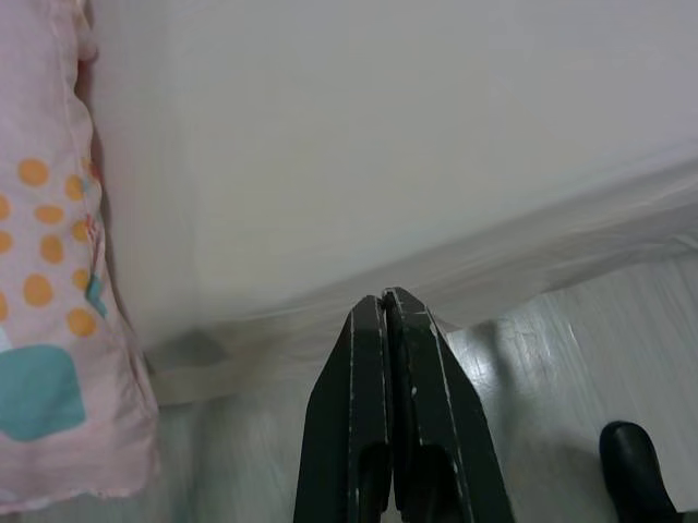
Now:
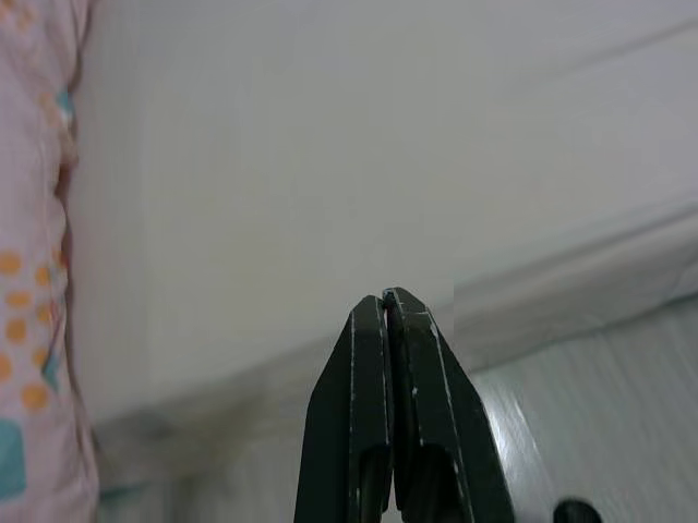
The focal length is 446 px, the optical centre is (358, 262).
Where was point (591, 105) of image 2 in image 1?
out of view
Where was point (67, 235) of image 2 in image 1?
[95, 142]
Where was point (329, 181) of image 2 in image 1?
[395, 74]
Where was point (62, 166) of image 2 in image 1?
[80, 57]
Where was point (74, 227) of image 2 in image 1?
[102, 132]
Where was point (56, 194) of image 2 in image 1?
[77, 93]
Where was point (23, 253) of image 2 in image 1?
[49, 162]
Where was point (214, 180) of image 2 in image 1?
[257, 74]
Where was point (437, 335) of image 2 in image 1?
on the gripper
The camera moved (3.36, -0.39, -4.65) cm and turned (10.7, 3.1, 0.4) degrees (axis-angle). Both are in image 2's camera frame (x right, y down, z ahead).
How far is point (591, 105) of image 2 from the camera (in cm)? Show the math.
In image 1: out of view, so can't triangulate
Estimated depth ≈ 42.9 cm
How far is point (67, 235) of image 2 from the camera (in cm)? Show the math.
In image 1: (95, 142)
Lens distortion: small
Without the rotation = (95, 142) rotated by (-10.7, -3.1, -0.4) degrees = (70, 227)
Disparity in y = 227 − 235 = -8 px, too small to triangulate
Estimated depth ≈ 38.4 cm
